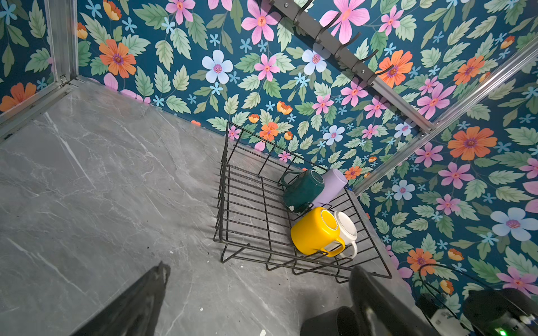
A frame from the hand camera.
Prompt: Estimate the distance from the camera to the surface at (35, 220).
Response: Around 27.7 cm.

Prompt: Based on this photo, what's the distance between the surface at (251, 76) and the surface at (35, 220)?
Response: Around 55.5 cm.

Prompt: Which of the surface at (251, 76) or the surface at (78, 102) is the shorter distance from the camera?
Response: The surface at (78, 102).

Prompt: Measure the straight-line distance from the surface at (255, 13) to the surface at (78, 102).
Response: Around 48.0 cm.

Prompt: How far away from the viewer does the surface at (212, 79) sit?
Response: Around 57.7 cm.

